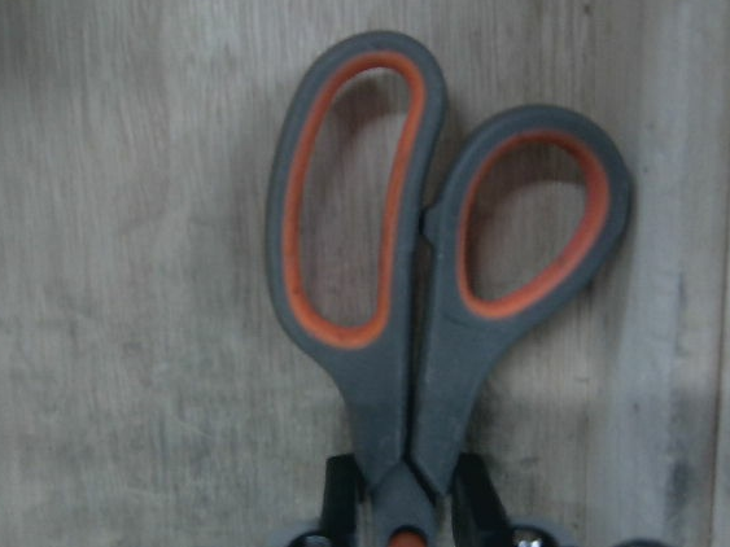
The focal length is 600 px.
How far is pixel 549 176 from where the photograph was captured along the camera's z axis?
144mm

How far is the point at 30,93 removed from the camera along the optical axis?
5.37 inches

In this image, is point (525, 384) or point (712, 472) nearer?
point (712, 472)

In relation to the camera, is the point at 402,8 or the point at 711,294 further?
the point at 402,8

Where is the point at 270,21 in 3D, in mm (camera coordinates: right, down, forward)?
(-22, -57, 137)

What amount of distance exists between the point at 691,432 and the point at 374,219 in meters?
0.082

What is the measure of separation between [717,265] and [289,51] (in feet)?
0.331

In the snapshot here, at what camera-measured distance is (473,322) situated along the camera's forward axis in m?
0.136

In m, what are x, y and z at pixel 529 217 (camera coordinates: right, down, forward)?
(0.039, -0.014, 0.145)

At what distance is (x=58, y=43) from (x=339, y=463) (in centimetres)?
12.0

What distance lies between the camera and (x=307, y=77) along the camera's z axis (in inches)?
5.27

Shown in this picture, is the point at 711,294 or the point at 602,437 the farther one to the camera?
the point at 602,437

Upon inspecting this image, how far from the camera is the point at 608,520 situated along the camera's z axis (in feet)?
0.482

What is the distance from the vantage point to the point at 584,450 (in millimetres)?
157

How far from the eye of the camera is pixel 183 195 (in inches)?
5.57

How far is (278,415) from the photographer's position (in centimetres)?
15.0

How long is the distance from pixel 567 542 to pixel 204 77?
5.78 inches

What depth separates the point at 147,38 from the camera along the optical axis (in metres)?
0.136

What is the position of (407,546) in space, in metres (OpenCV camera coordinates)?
(0.010, 0.064, 0.141)

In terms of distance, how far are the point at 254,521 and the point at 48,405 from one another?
59 mm

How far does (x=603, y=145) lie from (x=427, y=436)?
76mm
